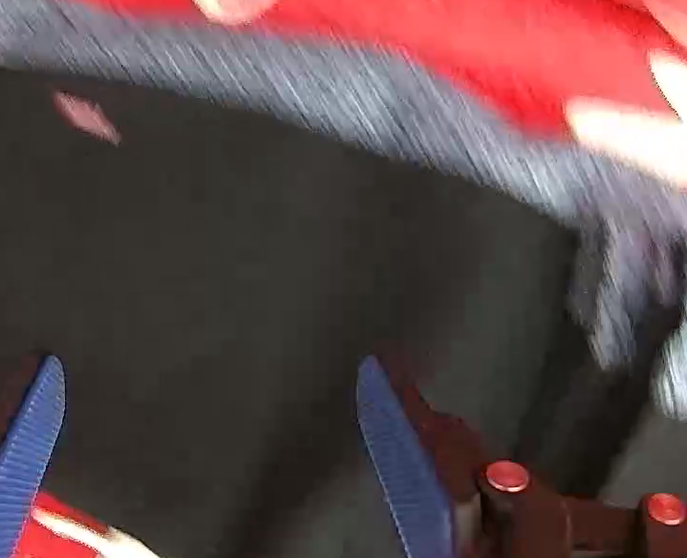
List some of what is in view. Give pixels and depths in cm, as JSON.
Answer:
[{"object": "black pants", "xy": [222, 249], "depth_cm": 20.5}]

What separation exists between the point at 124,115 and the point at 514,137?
14.9 cm

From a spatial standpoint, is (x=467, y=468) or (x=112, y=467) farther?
(x=112, y=467)

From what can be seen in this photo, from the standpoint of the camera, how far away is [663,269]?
19.3 cm

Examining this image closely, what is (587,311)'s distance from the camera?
0.20 metres

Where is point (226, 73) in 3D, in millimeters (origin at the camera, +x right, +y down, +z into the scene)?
(-42, -78, 208)

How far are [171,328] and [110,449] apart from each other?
5.2 cm

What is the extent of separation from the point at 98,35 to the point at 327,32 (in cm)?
10.0

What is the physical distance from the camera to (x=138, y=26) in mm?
214

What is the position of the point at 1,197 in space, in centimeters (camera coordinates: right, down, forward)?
(-14.0, -3.2, 21.1)

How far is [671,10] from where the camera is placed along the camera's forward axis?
0.720ft

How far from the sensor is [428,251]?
0.20m

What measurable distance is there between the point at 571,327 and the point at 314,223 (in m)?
0.10

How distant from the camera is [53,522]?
0.21 m

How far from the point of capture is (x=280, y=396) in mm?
199

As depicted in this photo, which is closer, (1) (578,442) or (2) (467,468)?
(2) (467,468)

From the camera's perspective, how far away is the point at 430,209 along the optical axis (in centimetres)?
20.2

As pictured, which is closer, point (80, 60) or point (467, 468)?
point (467, 468)
